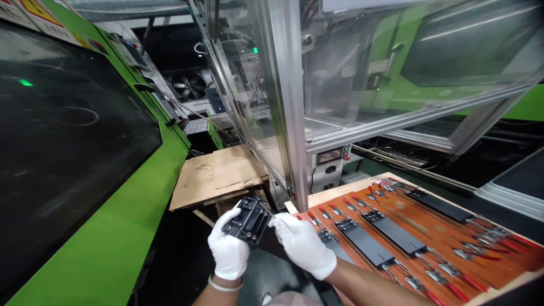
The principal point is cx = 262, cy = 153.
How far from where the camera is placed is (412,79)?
1.050 m

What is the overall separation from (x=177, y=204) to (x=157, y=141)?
563mm

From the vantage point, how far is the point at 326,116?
1134mm

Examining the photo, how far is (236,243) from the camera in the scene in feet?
0.748

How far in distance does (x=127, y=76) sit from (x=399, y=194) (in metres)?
1.876

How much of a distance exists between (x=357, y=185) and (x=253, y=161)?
0.727 m

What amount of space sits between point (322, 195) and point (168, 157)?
1.018 meters

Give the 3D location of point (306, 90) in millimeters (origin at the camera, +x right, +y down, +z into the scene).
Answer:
(358, -685, 1099)

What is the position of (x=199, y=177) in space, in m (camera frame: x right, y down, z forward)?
(-0.370, 0.186, 0.786)

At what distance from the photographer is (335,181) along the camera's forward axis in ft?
4.288

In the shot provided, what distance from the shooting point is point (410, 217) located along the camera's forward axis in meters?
0.657

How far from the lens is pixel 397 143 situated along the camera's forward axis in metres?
1.618

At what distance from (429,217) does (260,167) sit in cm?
87.9

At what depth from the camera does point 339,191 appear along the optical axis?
874mm

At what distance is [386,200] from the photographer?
75.5cm

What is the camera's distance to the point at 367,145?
1.895 m

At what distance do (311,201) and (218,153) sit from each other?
76.8cm

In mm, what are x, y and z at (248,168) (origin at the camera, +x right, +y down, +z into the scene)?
(-80, 114, 768)
